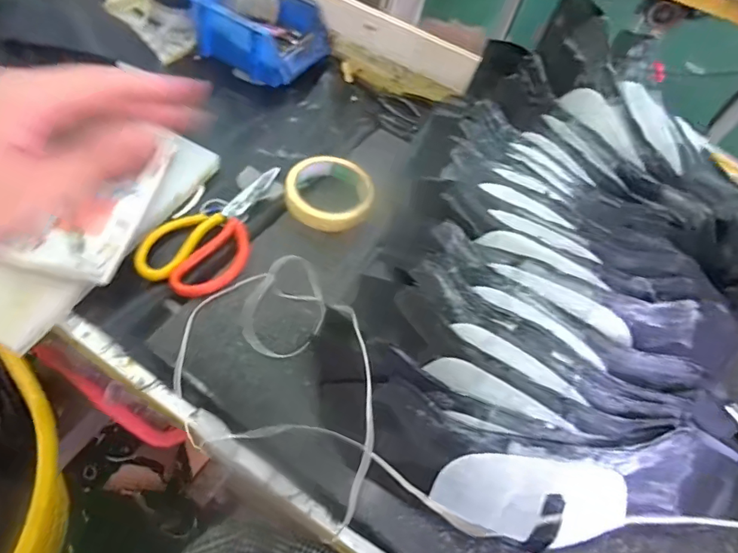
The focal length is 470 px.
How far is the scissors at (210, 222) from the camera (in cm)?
50.0
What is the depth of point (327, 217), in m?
0.513
